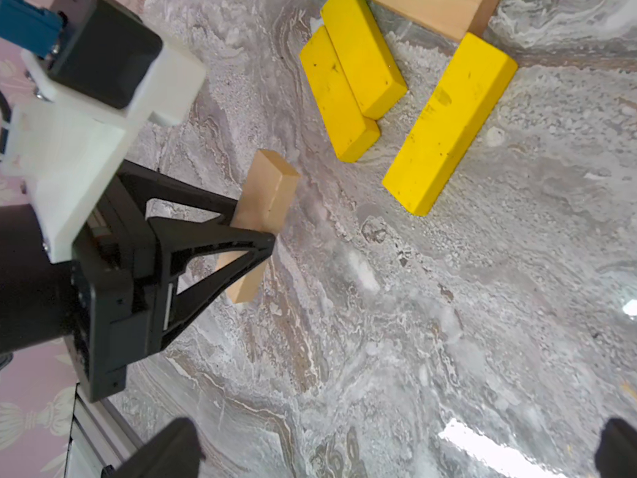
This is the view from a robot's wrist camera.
Of pixel <275, 131> and pixel <182, 351>, the one with the larger depth is pixel <182, 351>.
As for pixel <26, 390> and pixel <283, 428>, the farther away is pixel <26, 390>.
Pixel <291, 230> has a depth from the camera of 32.5 centimeters.
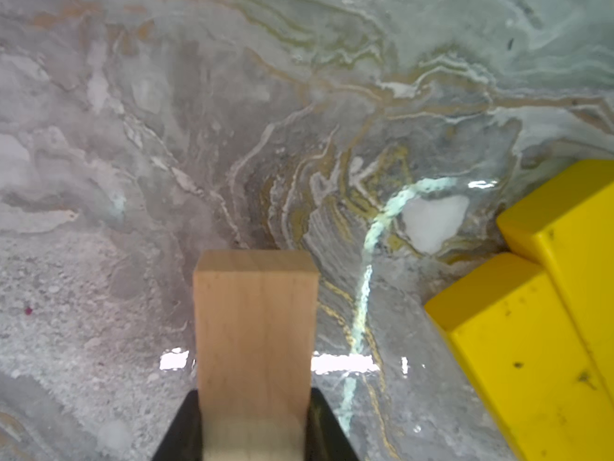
Of pixel <73, 450> and pixel <16, 195>, the one with the larger depth is pixel <73, 450>.
As for pixel <601, 384> and pixel <53, 287>, the farther away is pixel <601, 384>.
Pixel <468, 92> has a depth from the camera of 9.5 centimeters.
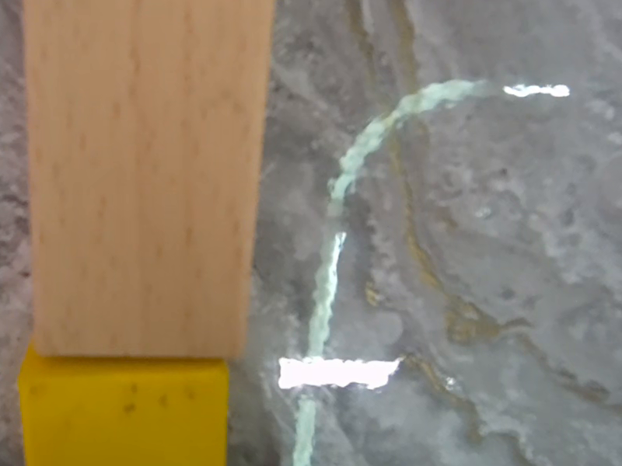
Of pixel <54, 396> and pixel <378, 313>, the one with the larger depth is pixel <378, 313>.
Pixel <436, 109> has a depth from the camera of 8.7 centimeters.
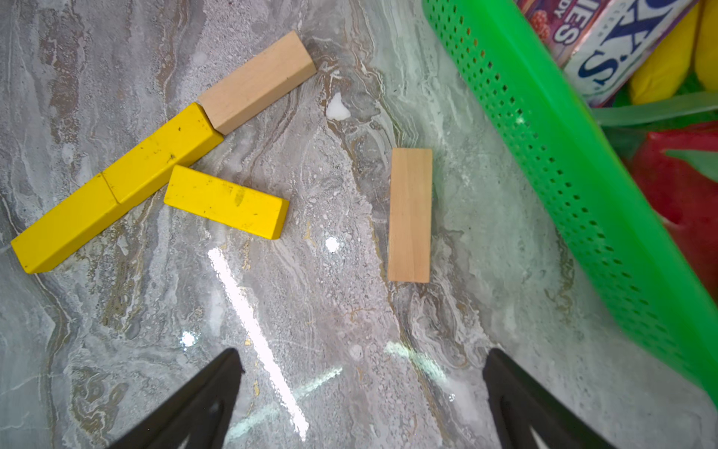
Pixel <180, 196> has a depth from the camera of 19.2 centimeters.
